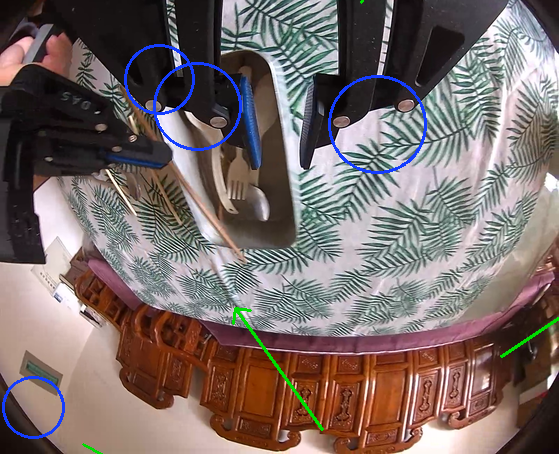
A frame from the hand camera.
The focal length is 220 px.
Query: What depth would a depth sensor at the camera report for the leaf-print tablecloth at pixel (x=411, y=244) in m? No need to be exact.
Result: About 0.27 m from the camera.
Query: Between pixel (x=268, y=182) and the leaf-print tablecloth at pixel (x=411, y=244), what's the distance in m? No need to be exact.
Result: Somewhere around 0.22 m.
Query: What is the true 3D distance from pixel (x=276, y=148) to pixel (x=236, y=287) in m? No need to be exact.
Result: 0.31 m
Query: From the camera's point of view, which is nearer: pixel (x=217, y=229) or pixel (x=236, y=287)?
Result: It looks like pixel (x=217, y=229) is nearer.
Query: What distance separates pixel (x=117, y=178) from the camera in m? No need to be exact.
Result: Roughly 0.30 m.
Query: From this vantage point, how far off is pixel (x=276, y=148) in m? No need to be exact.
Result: It's 0.22 m away.
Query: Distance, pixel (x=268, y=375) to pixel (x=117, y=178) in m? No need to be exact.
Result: They're about 1.16 m apart.
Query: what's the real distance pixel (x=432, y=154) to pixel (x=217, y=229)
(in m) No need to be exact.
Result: About 0.28 m.
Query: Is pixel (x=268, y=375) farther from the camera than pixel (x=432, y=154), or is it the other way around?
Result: The farther one is pixel (x=268, y=375).
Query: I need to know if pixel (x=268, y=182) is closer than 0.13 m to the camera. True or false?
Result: False.
